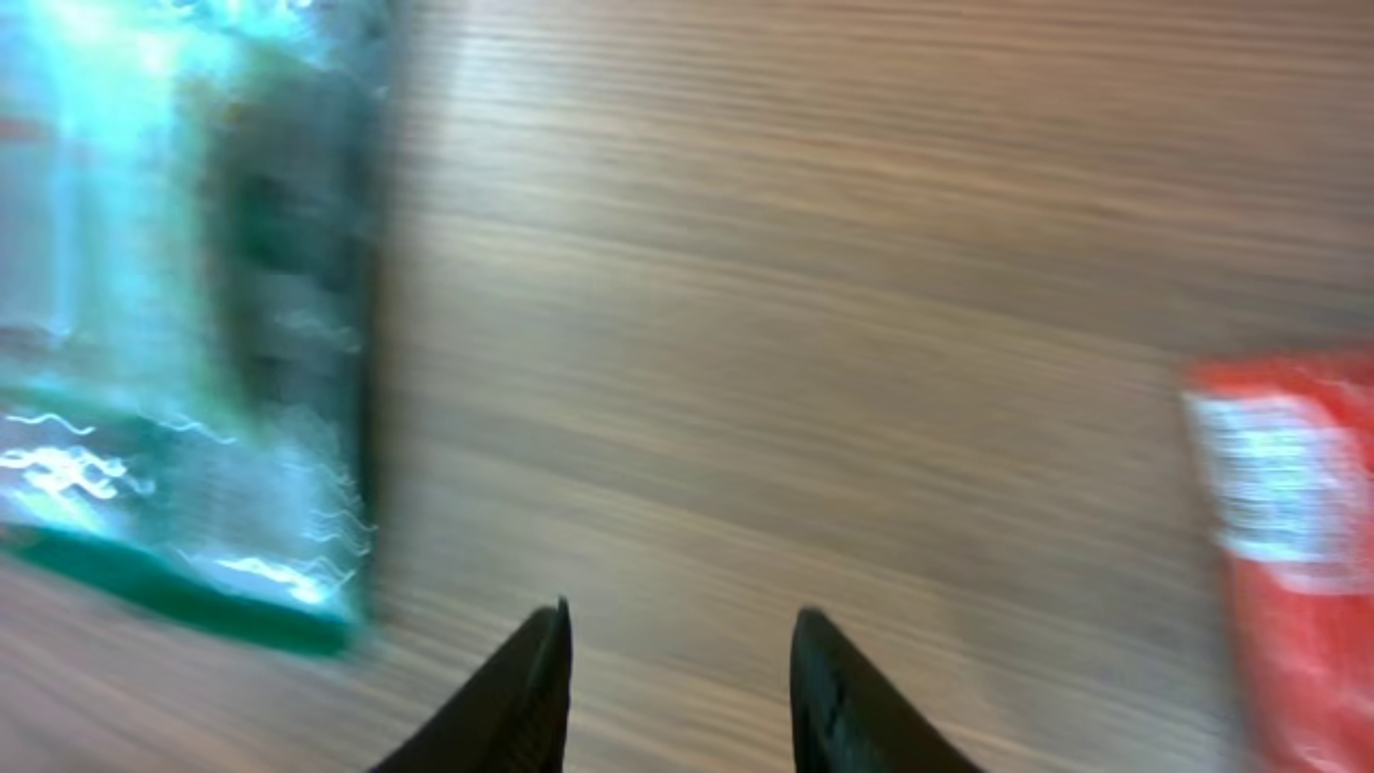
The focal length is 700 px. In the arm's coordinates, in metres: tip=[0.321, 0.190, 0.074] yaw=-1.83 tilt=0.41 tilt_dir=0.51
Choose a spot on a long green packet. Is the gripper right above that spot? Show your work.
Long green packet: at (194, 108)
Spot straight below the gripper: (779, 478)
Error right in the picture ≈ -0.168 m
Error up in the picture ≈ 0.100 m
Picture right, in the arm's axes = (cos(yaw), sin(yaw)) = (cos(-1.83), sin(-1.83)) = (-0.256, -0.967)
Picture up, in the arm's axes = (-sin(yaw), cos(yaw)) = (0.967, -0.256)
Move = error right × picture right + error up × picture up = -0.168 × (-0.256, -0.967) + 0.100 × (0.967, -0.256) = (0.140, 0.137) m
New position = tip + move = (0.321, 0.190) + (0.140, 0.137) = (0.461, 0.327) m
Distance to move = √(0.140² + 0.137²) = 0.196 m
Lined up (within 0.02 m)? 0.196 ≥ 0.02, so no
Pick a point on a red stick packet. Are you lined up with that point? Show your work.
Red stick packet: at (1280, 409)
Spot straight below the gripper: (779, 478)
Error right in the picture ≈ 0.101 m
Error up in the picture ≈ 0.025 m
Picture right, in the arm's axes = (cos(yaw), sin(yaw)) = (cos(-1.83), sin(-1.83)) = (-0.256, -0.967)
Picture up, in the arm's axes = (-sin(yaw), cos(yaw)) = (0.967, -0.256)
Move = error right × picture right + error up × picture up = 0.101 × (-0.256, -0.967) + 0.025 × (0.967, -0.256) = (-0.002, -0.104) m
New position = tip + move = (0.321, 0.190) + (-0.002, -0.104) = (0.319, 0.086) m
Distance to move = √((-0.002)² + (-0.104)²) = 0.104 m
Lined up (within 0.02 m)? 0.104 ≥ 0.02, so no
